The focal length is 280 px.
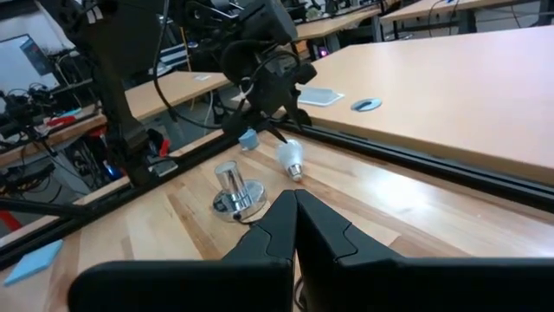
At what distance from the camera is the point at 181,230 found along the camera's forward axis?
492mm

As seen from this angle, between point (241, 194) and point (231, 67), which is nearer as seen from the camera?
point (231, 67)

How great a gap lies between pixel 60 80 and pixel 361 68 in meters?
3.46

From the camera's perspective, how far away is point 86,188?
77.33 inches

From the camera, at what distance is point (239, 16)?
41.1 cm

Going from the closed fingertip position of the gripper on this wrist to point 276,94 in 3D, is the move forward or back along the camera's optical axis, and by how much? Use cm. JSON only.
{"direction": "forward", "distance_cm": 31.9}

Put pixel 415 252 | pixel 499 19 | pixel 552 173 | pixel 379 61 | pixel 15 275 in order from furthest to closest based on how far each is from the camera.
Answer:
pixel 499 19
pixel 379 61
pixel 15 275
pixel 552 173
pixel 415 252

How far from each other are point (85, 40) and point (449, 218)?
0.63 meters

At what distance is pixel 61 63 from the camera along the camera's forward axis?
318.6cm

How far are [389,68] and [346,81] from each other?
0.500 ft

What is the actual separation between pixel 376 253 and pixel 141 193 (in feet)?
2.27

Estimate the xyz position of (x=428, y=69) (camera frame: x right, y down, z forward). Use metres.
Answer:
(0.450, -0.246, 0.822)

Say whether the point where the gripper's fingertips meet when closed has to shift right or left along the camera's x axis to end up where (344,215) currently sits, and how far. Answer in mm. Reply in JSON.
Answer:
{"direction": "right", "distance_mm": 89}

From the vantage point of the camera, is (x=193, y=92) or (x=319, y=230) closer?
(x=319, y=230)

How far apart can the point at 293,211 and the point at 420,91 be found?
73.0 centimetres

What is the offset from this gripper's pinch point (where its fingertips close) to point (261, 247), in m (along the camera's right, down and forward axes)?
(-0.014, 0.003, -0.046)

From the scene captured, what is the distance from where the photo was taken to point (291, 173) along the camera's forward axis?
534mm

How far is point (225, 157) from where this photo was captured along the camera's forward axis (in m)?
0.71

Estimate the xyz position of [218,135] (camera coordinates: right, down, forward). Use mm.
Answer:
(-162, -52, 806)

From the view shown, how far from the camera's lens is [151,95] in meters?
2.04

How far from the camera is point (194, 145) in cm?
85.5

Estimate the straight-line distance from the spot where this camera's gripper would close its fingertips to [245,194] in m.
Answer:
0.39

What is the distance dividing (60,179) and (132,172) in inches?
67.69

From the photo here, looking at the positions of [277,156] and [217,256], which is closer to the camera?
[217,256]

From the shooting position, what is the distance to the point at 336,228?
7.4 centimetres

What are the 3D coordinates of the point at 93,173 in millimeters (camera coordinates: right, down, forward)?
(-1374, 151, 2106)

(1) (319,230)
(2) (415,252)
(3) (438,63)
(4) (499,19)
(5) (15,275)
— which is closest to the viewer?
(1) (319,230)
